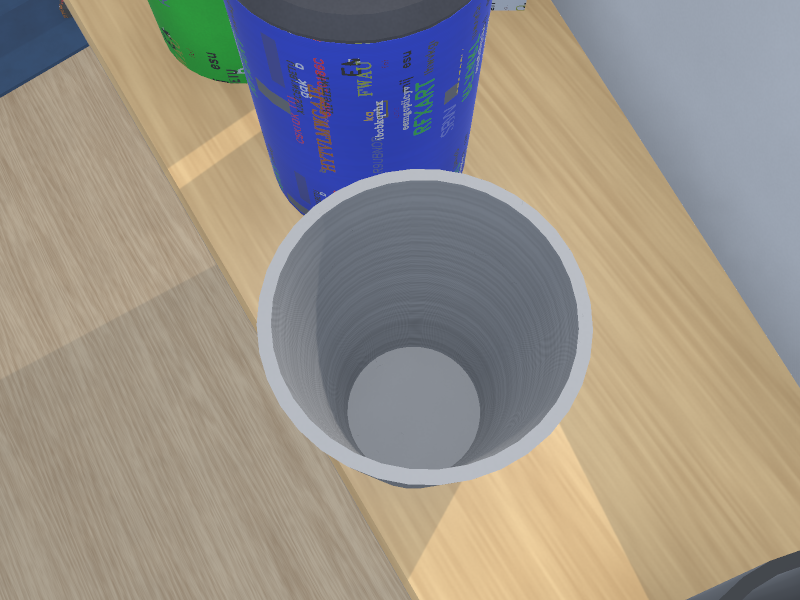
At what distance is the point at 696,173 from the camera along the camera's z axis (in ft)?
0.845

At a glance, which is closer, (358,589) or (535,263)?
(535,263)

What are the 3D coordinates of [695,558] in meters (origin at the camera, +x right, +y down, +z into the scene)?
(0.093, 0.081, 0.227)

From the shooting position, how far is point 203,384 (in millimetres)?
1219

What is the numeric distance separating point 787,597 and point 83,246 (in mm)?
1322

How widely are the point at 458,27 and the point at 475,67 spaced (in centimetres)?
3.0

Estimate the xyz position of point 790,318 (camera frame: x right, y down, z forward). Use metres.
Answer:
(0.129, 0.006, 0.239)

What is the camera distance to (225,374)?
122.5 cm

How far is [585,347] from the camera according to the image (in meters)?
0.151

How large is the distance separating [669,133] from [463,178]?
0.438ft

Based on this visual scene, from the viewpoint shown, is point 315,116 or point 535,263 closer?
point 535,263

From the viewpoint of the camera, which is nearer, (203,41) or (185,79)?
(203,41)

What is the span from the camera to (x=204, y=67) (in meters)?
0.280

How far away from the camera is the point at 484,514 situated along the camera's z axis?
231 mm

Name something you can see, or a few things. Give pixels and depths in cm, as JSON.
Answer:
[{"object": "cup", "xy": [424, 327], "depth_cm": 23.4}]

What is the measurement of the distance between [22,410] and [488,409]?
3.880 ft

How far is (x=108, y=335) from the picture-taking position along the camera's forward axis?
1.249m

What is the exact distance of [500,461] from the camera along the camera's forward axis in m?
0.142
